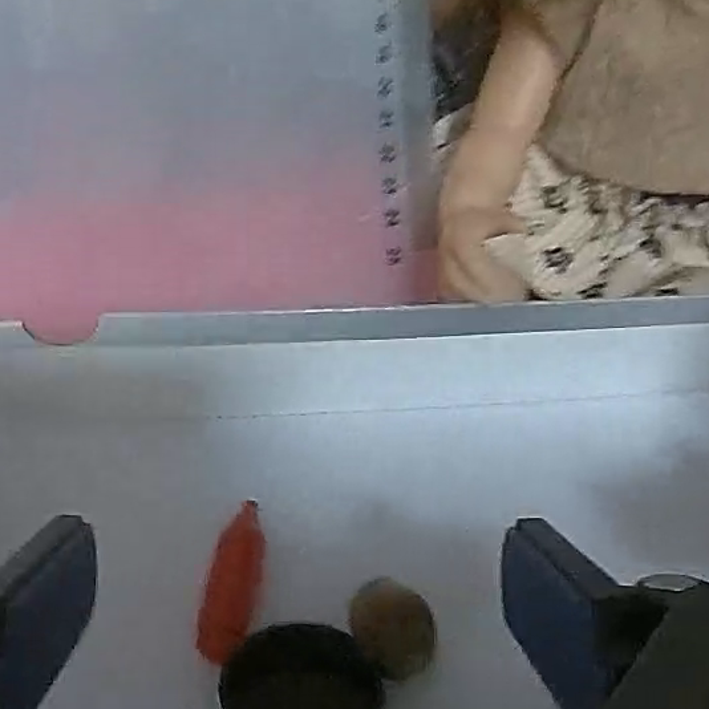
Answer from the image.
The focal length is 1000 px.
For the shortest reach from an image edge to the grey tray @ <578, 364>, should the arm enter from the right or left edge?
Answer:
right
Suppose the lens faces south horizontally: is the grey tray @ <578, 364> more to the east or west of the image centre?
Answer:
west
